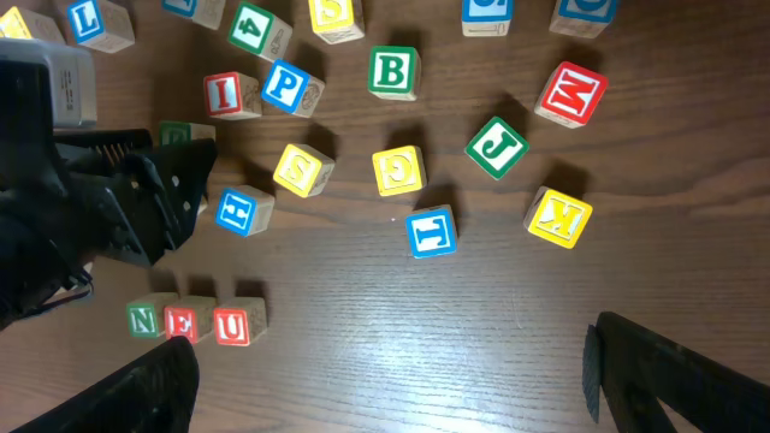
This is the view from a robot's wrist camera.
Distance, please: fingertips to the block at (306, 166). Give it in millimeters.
It measures 205 mm.
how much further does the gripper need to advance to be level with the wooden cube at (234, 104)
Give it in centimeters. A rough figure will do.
I'd say 22 cm.
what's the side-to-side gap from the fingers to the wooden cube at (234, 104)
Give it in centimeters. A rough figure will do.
For the wooden cube at (234, 104): 11 cm left.
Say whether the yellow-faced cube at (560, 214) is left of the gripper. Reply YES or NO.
NO
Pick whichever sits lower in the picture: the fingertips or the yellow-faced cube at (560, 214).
The fingertips are lower in the picture.
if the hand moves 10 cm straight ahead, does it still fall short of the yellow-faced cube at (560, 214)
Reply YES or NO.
YES
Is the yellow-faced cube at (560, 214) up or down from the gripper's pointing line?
It's down in the gripper's frame.
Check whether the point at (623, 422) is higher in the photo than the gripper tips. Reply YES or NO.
NO.
